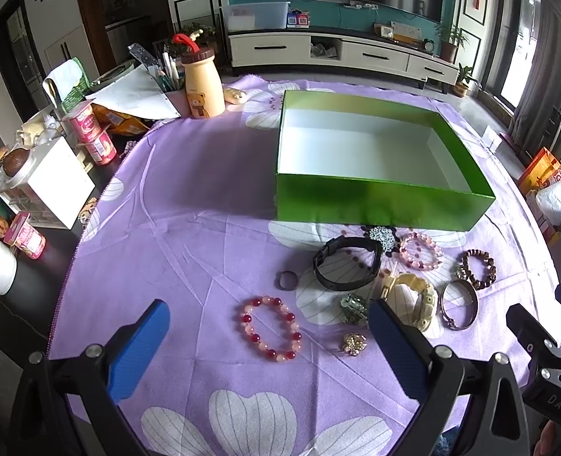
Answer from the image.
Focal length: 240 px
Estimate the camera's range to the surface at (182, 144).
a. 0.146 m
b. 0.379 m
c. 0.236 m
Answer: b
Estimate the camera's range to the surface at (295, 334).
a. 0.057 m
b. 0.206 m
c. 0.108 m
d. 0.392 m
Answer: b
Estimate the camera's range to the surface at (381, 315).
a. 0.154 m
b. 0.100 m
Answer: b
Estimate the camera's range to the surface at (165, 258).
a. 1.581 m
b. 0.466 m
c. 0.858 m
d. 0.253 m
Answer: d
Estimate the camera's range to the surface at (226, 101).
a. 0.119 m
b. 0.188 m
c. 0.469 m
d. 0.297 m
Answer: c
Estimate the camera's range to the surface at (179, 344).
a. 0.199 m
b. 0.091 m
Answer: a
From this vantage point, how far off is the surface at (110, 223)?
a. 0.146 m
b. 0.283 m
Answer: b
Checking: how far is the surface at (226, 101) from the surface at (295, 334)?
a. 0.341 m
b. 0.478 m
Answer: b
